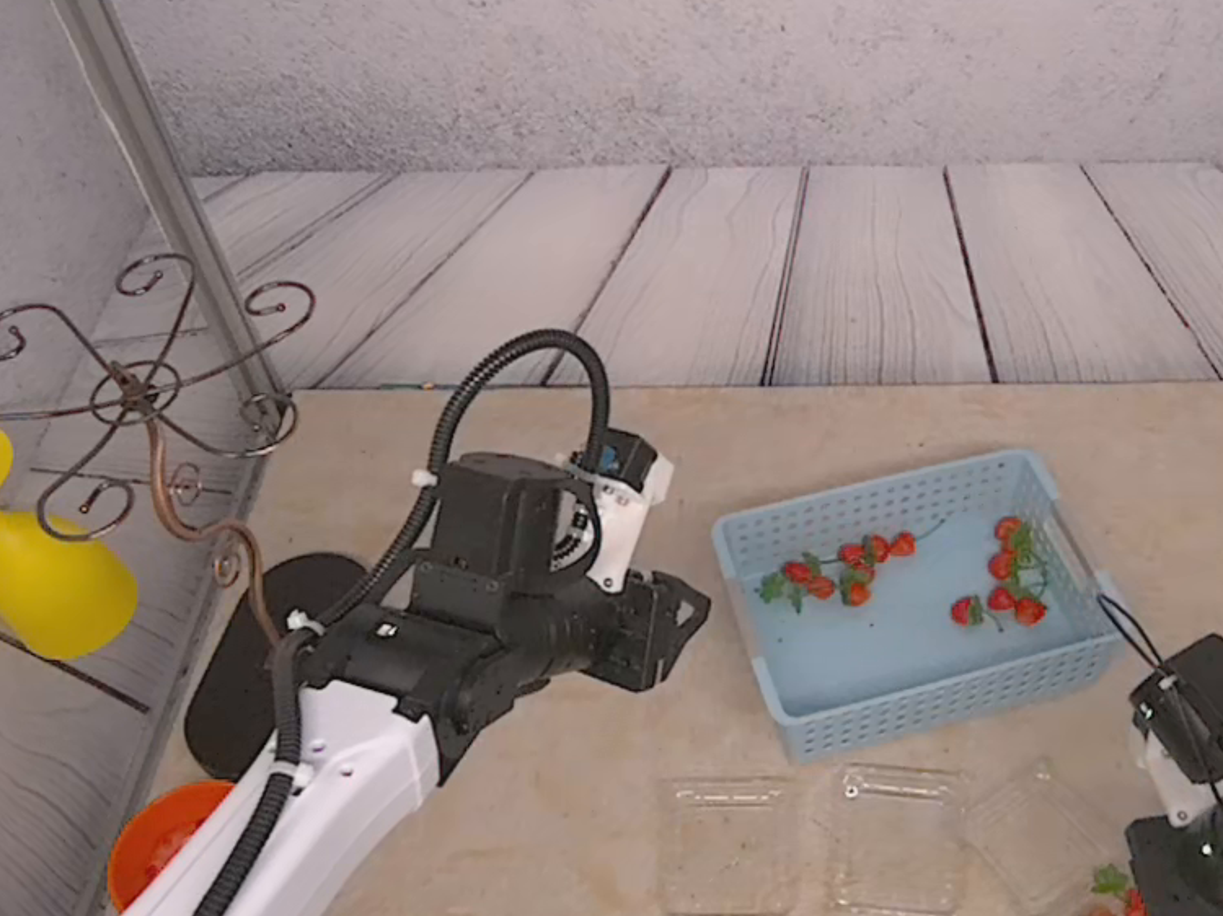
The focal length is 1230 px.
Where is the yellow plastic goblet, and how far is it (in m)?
(52, 587), 0.789 m
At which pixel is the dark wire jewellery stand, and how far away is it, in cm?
(145, 383), 80.2 cm
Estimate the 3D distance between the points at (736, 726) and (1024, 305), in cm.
50.3
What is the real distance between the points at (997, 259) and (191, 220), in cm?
72.5
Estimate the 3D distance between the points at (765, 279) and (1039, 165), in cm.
27.2
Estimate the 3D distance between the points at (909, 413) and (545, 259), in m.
0.382
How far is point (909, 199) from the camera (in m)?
1.103
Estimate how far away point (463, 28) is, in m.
0.981
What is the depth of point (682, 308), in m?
1.193
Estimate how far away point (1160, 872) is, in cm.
72.6
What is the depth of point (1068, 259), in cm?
115.4
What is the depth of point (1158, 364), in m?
1.251
